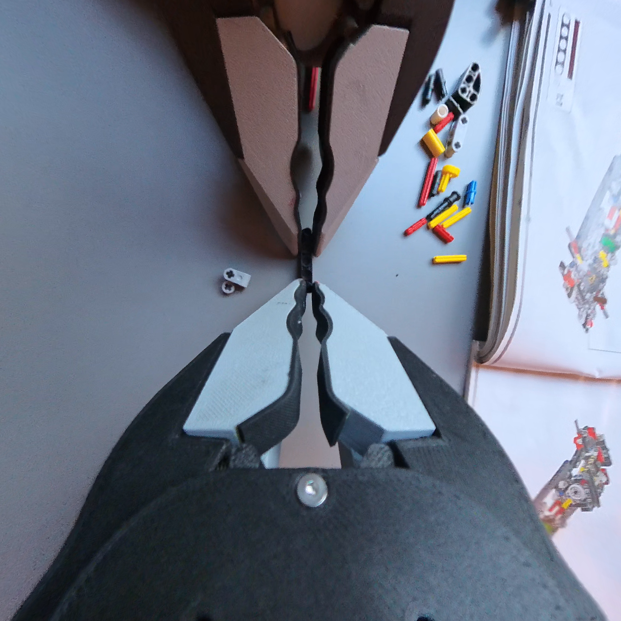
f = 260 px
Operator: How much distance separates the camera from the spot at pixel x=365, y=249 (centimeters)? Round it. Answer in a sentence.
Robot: In camera coordinates, the spot at pixel x=365, y=249 has a depth of 17cm.
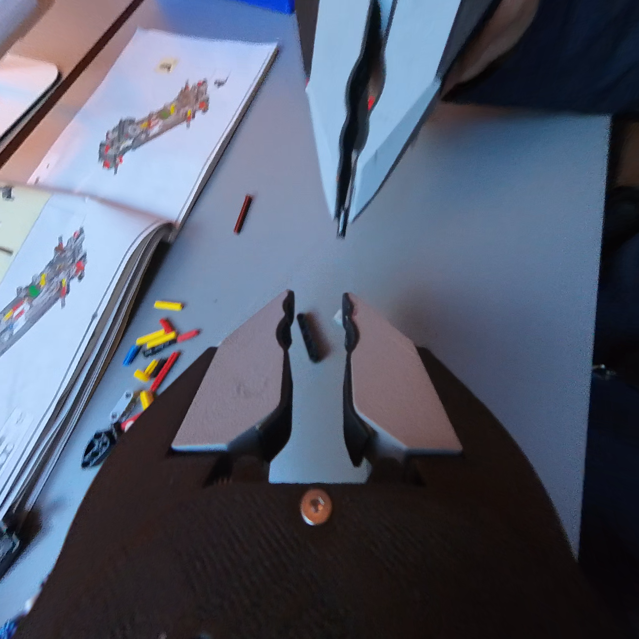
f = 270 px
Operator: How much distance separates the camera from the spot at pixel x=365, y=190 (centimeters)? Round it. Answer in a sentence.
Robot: In camera coordinates, the spot at pixel x=365, y=190 has a depth of 13cm.
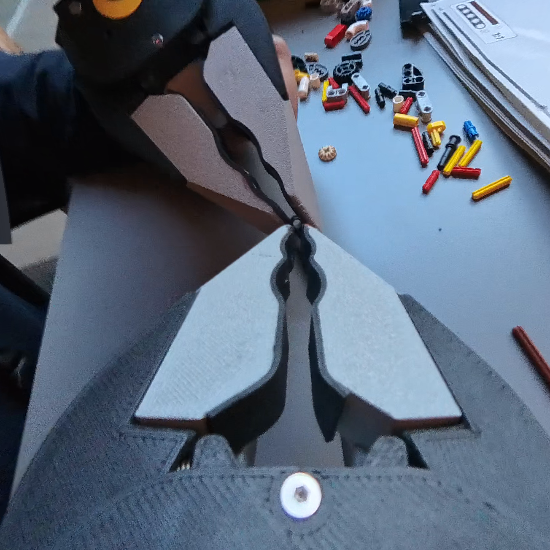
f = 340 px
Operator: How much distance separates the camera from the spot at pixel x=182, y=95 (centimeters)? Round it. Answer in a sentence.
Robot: In camera coordinates, the spot at pixel x=182, y=95 has a depth of 16cm.
